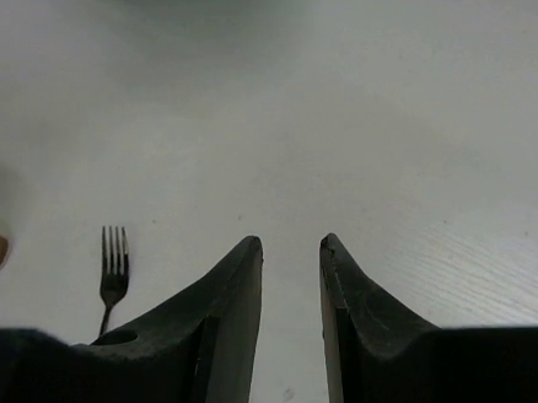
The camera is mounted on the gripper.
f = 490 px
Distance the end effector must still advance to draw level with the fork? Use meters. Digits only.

0.106

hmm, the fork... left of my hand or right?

left

